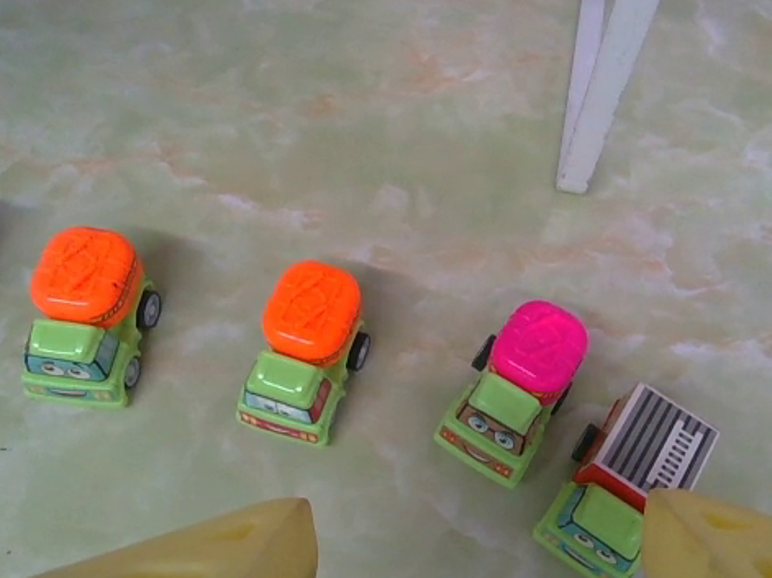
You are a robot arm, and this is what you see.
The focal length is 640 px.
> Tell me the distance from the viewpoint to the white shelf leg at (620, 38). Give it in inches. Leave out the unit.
7.3
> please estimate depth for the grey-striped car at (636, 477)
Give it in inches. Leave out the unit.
6.7
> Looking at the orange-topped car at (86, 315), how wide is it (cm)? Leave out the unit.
3.4
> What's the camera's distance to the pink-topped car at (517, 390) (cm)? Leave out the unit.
18.4
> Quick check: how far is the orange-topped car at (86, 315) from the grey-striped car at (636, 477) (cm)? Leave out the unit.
16.2
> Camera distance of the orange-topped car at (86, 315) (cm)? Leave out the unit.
18.4
